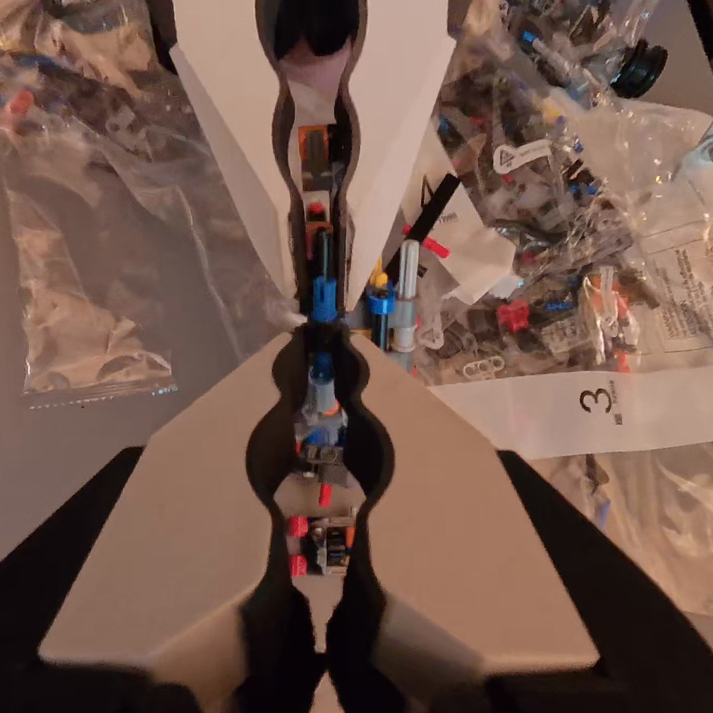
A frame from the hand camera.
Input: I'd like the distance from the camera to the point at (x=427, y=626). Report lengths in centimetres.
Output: In this image, the depth of the point at (x=427, y=626) is roughly 6.6 cm.
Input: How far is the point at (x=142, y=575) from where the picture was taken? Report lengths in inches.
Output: The z-distance from the camera to the point at (x=142, y=575) is 2.7 in.
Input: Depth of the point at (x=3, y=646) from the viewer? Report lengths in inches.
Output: The point at (x=3, y=646) appears at a camera distance of 2.3 in.
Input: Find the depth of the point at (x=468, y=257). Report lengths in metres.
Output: The camera is separated from the point at (x=468, y=257) by 0.274 m.
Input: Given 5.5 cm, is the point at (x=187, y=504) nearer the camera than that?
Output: No.
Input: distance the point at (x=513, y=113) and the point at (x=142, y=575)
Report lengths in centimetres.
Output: The point at (x=513, y=113) and the point at (x=142, y=575) sit about 31.2 cm from each other.
